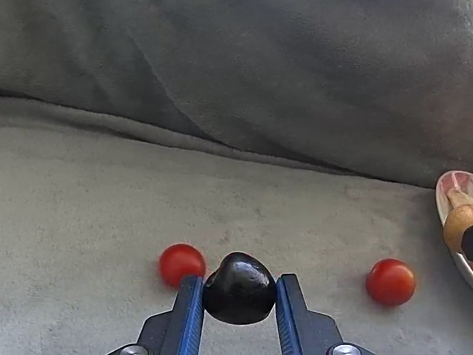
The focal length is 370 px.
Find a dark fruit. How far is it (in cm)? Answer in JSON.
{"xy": [238, 288], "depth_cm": 11.1}
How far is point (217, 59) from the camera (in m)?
0.227
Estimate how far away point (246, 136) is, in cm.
28.0
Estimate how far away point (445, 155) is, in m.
0.328
